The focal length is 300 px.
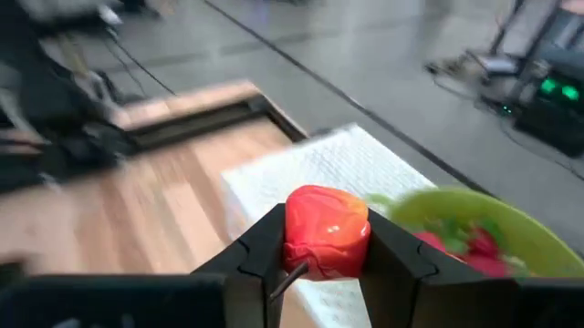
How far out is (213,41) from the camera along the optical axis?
10.199 ft

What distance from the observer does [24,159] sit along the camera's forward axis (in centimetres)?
48.8

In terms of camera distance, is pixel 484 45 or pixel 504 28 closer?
pixel 504 28

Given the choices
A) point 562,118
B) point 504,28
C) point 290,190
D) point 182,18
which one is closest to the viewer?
point 290,190

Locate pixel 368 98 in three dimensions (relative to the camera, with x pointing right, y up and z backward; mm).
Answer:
(636, 561, -2489)

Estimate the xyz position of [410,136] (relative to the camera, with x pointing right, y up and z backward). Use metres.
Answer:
(0.850, 0.212, -2.136)

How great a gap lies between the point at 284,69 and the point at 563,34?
2209 millimetres

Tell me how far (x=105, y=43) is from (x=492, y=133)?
11.505ft

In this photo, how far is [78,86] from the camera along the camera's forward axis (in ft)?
1.434

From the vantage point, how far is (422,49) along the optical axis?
11.233ft

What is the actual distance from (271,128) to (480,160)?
188.6 centimetres

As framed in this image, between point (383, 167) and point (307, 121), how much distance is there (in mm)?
1813

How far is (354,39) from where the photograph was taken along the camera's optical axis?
347.9 centimetres

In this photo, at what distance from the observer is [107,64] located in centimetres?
251.0

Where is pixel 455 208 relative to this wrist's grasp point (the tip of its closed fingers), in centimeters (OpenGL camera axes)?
(13.4, -1.9, -15.2)

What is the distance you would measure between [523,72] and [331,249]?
325.1 centimetres

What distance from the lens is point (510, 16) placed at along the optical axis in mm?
2922

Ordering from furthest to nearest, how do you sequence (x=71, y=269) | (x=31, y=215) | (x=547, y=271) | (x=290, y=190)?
1. (x=31, y=215)
2. (x=71, y=269)
3. (x=290, y=190)
4. (x=547, y=271)

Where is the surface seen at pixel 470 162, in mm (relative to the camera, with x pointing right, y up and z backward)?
(1189, 19, -1970)

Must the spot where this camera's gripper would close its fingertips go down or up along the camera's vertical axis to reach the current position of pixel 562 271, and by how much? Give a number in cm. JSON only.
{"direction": "down", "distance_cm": 6.0}

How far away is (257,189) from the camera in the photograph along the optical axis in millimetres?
334

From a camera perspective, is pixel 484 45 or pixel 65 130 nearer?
pixel 65 130

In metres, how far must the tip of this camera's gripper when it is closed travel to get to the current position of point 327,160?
0.274

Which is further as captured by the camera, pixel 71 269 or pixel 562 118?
pixel 562 118

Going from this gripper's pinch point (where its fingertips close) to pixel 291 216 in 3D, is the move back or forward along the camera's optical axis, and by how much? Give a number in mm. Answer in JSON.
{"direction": "back", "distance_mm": 24}

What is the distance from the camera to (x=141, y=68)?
252.3 centimetres

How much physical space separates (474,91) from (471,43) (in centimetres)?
136.8
